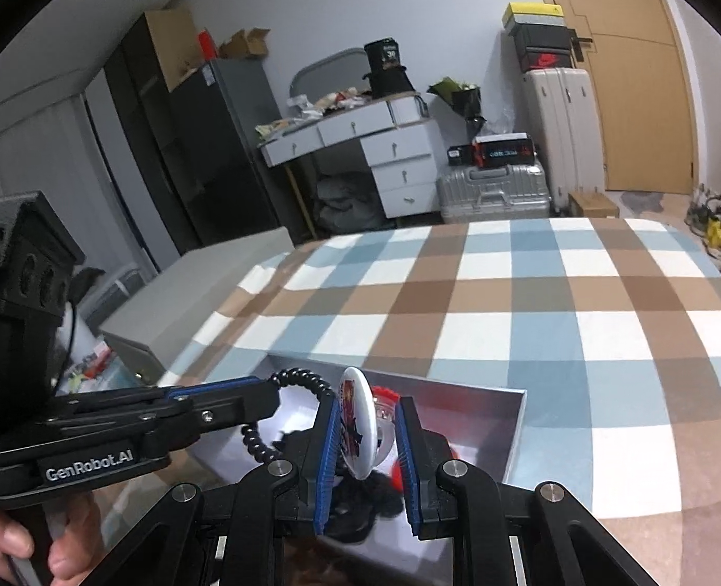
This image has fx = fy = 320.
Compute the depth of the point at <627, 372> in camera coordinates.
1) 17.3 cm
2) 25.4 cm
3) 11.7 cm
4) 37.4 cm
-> 1) 17.3 cm
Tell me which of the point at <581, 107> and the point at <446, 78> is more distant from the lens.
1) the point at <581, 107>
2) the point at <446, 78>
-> 2) the point at <446, 78>
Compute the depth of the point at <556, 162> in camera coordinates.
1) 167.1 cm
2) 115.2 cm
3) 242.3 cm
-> 2) 115.2 cm
